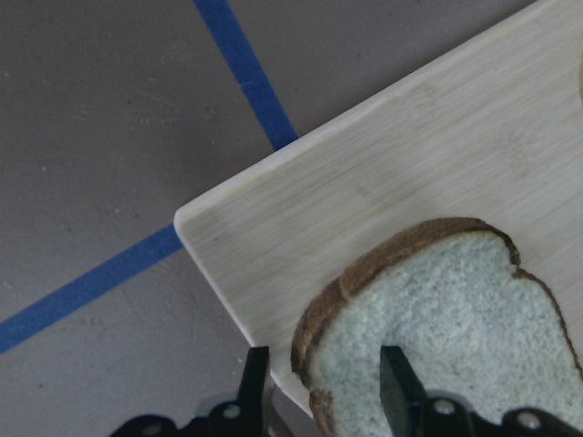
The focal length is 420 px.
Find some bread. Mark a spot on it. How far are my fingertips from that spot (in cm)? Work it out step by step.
Where the fingertips would meet: pixel (325, 373), depth ≈ 16.0 cm
Bread: pixel (442, 291), depth ≈ 15.2 cm
Forward = object depth - fingertip depth = 15.2 - 16.0 = -0.8 cm
Right of the fingertips ≈ 4.2 cm
Down from the fingertips ≈ -3.3 cm
Distance = sqrt(forward^2 + right^2 + down^2) = sqrt((-0.8)^2 + 4.2^2 + (-3.3)^2) = 5.4 cm
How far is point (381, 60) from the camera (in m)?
0.155
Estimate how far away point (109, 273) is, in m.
0.152
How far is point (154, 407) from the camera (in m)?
0.168
